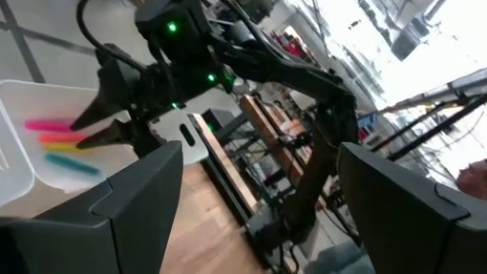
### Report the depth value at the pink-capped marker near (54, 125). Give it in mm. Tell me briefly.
Estimated at 451 millimetres.

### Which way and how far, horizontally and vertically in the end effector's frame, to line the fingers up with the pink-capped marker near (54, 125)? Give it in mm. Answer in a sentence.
It's 280 millimetres left and 127 millimetres down.

